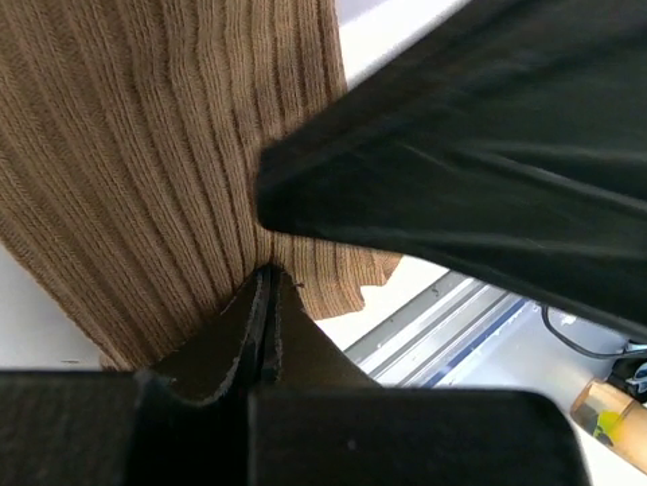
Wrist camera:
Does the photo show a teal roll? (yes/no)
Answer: No
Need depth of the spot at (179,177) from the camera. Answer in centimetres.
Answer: 10.9
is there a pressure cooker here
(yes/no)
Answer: No
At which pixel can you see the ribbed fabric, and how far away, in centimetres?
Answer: (123,94), 9.5 cm
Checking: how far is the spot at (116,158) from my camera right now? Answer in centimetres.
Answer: 9.9
